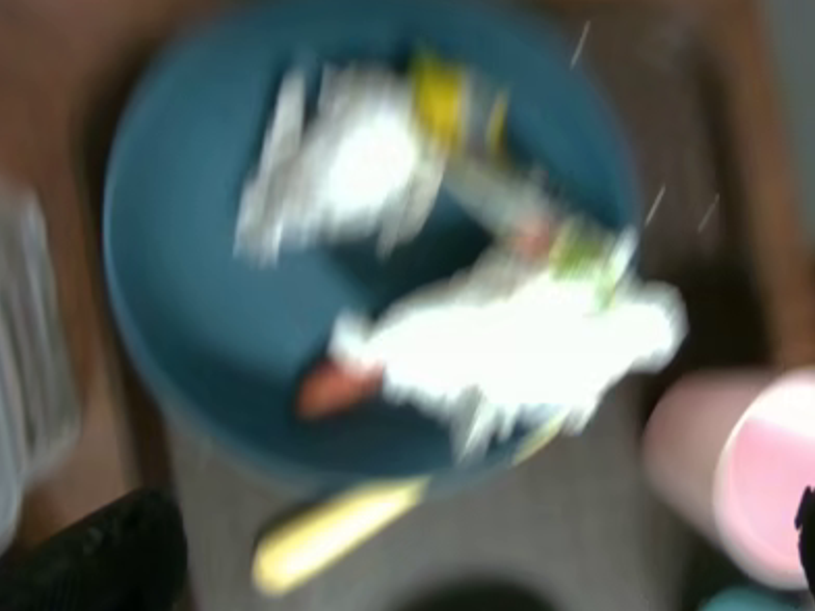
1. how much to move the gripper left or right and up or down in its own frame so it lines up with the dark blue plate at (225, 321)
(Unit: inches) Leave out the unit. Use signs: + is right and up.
[-4.4, -2.8]
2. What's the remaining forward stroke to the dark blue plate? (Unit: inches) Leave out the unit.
7.2
